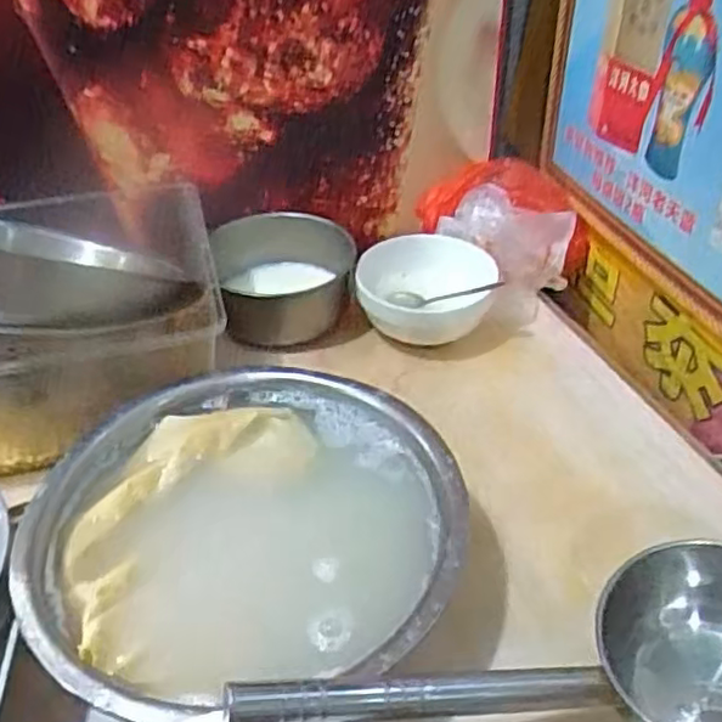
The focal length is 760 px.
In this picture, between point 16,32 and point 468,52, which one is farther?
point 468,52

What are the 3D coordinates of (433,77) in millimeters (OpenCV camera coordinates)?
(87, -341, 917)

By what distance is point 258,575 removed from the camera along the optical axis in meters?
0.533

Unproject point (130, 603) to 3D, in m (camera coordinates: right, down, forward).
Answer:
(-0.157, 0.165, 0.520)

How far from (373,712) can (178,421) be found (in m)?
0.309

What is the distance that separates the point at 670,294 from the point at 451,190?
0.309m

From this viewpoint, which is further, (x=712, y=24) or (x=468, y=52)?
(x=468, y=52)

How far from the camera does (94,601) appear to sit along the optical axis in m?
0.520

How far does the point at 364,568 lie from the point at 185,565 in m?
0.128

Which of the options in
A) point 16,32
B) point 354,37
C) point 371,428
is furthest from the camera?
point 354,37

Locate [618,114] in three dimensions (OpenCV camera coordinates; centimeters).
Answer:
(29.2, -28.0, 86.6)

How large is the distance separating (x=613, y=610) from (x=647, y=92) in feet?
1.784

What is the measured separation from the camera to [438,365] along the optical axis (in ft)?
2.778

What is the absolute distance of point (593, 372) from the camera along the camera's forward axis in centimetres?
84.8

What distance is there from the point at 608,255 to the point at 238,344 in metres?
0.473

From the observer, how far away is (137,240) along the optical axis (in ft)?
2.814

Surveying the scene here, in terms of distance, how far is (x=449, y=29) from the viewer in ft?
2.900

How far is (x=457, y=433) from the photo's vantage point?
75.3cm

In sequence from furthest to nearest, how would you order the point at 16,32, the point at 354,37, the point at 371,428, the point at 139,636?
1. the point at 354,37
2. the point at 16,32
3. the point at 371,428
4. the point at 139,636

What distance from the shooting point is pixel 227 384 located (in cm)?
68.1

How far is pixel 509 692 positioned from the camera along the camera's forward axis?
0.465m

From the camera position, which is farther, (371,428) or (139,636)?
(371,428)

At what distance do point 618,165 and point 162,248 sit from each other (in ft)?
1.729
